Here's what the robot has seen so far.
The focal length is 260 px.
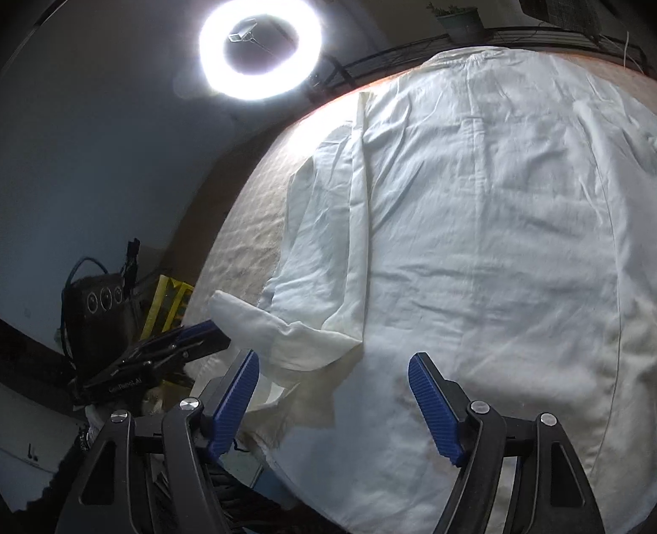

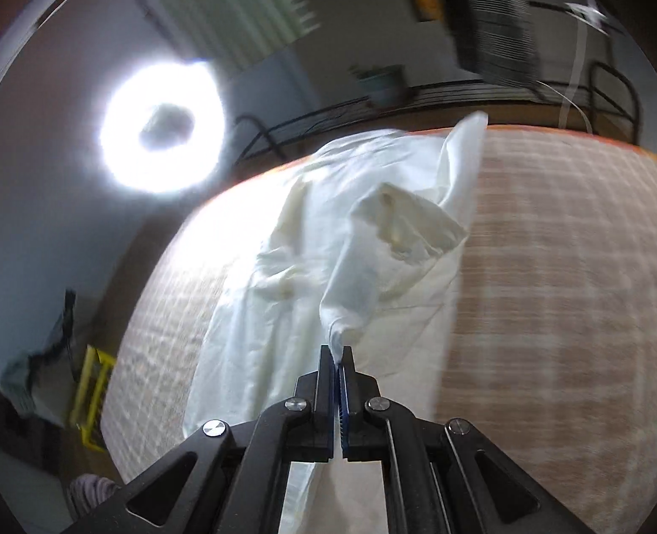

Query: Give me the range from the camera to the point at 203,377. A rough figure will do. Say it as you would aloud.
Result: Twenty-four centimetres
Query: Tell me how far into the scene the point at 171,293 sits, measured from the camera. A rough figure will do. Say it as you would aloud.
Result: Forty-one centimetres
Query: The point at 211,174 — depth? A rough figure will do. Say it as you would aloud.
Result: Fifty-seven centimetres
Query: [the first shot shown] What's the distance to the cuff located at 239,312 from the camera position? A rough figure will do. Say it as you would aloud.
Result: Eighteen centimetres
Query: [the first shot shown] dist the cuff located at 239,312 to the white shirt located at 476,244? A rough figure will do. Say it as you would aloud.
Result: Eighteen centimetres
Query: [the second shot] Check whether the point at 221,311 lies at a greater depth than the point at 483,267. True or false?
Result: True
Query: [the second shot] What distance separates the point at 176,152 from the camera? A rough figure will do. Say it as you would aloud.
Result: Forty-six centimetres
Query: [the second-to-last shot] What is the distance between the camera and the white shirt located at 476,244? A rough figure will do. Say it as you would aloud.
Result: Sixteen centimetres
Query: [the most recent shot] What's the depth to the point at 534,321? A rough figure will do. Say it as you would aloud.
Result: Fourteen centimetres
